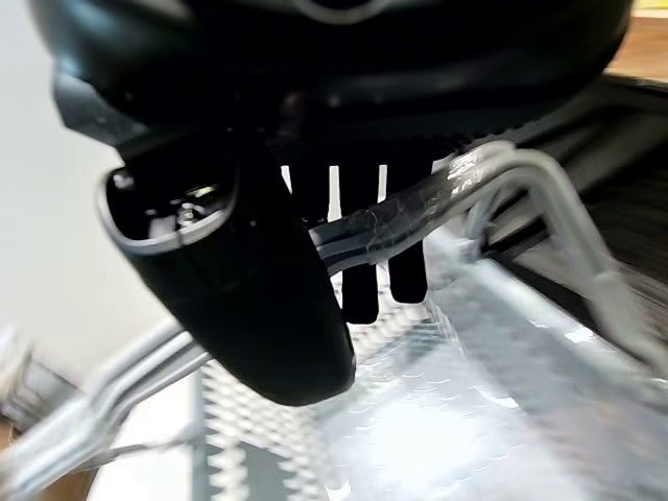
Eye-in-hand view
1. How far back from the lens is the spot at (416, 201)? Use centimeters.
9.8 cm
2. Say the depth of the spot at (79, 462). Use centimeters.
14.3 cm
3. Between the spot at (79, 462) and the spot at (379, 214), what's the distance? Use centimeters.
17.6 cm
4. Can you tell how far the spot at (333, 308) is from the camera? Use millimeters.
68 mm
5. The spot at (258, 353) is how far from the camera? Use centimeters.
6.4 cm
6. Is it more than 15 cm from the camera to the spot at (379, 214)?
no
